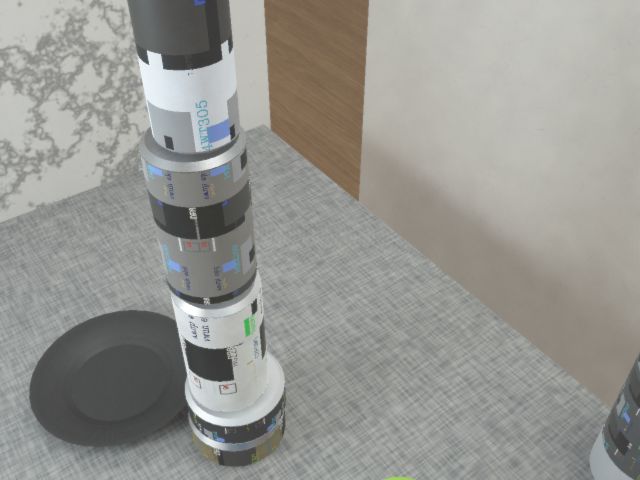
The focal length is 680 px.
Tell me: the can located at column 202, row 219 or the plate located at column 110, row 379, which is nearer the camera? The can is closest.
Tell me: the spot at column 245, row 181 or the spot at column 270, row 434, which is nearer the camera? The spot at column 245, row 181 is closest.
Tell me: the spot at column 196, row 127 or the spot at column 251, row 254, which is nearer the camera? The spot at column 196, row 127 is closest.
